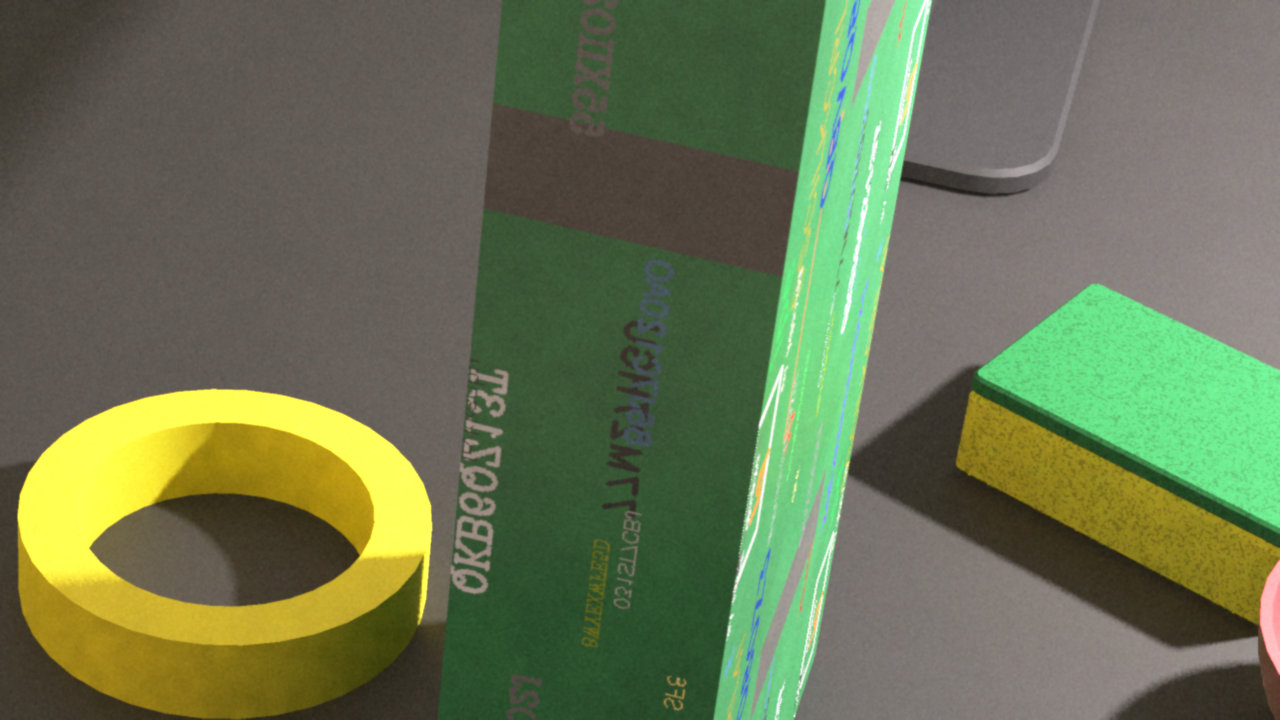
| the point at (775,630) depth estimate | 697mm. |
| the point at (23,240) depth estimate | 951mm. |
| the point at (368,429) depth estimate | 852mm. |
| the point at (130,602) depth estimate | 785mm. |
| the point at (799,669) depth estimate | 790mm. |
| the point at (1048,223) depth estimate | 1018mm. |
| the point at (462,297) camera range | 950mm. |
